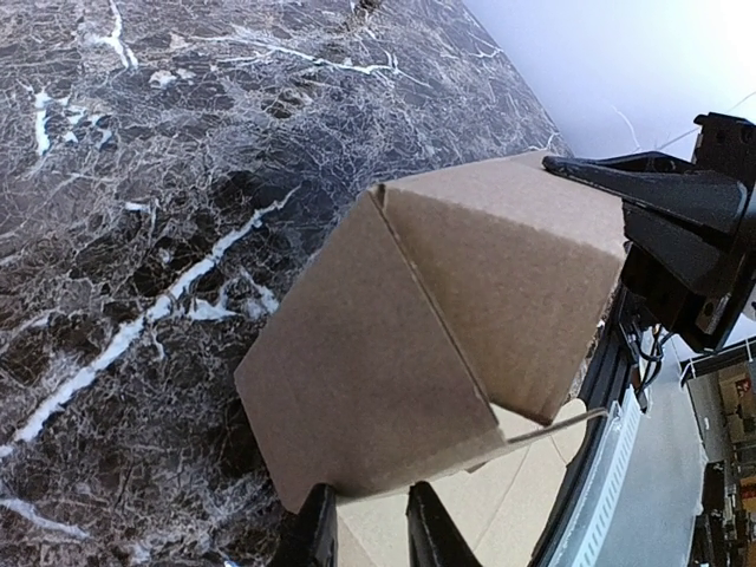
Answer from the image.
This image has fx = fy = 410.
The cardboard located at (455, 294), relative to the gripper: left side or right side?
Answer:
Right
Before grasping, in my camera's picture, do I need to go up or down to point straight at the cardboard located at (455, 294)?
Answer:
Up
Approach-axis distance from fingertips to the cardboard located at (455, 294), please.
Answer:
~0.6 centimeters
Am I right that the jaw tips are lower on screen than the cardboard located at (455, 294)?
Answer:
Yes
